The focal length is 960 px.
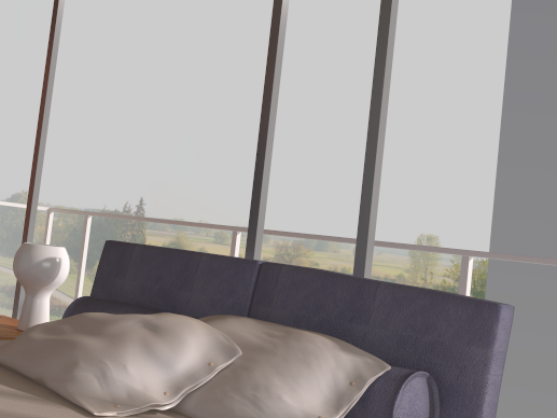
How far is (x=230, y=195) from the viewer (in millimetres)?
22578

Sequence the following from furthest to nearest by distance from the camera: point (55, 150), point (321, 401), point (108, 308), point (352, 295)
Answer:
point (55, 150) → point (108, 308) → point (352, 295) → point (321, 401)

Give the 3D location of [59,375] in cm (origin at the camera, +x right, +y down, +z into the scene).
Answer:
(-55, 42, 240)

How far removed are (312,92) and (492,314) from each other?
20.7m

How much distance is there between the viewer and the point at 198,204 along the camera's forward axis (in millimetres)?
22500

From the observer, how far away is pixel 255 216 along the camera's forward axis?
361cm

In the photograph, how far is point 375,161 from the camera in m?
3.29

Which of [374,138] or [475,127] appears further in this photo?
[475,127]

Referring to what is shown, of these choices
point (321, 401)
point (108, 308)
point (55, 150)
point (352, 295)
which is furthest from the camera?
point (55, 150)

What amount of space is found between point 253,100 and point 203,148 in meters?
1.66

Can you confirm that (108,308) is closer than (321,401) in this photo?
No

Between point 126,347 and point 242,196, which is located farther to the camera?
point 242,196

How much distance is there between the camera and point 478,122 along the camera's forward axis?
23247 mm

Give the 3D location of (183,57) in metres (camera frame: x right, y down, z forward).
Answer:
(-2.25, -3.61, 22.56)

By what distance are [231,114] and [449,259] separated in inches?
241

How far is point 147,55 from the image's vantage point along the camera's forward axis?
22.5m

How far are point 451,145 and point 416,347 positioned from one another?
2105 centimetres

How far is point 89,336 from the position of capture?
2.55m

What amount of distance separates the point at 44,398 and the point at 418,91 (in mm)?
21381

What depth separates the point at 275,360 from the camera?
2.42 m

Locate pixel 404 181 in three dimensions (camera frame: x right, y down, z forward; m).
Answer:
(2.95, -0.66, 23.02)

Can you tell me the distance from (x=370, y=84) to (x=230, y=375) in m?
21.0

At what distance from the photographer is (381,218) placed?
22.9 m
